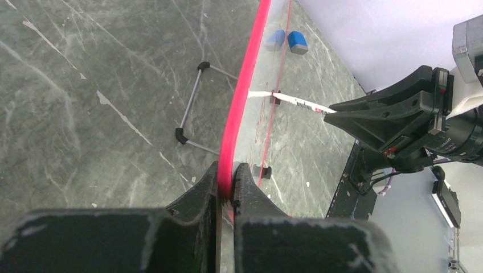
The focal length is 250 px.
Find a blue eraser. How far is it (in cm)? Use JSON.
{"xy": [295, 39], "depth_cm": 57.9}
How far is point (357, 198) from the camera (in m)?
0.564
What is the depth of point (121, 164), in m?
0.307
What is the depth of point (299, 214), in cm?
45.5
